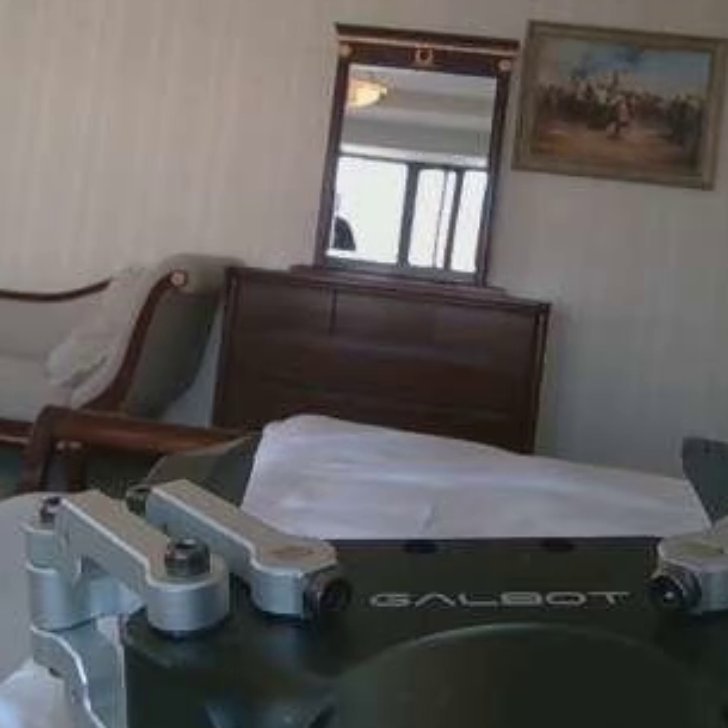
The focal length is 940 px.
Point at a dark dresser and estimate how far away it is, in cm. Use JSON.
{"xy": [371, 349], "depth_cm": 330.2}
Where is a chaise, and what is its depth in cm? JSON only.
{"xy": [115, 347], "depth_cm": 314.0}
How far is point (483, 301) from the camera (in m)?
3.284
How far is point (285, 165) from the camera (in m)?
3.823
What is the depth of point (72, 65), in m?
3.892
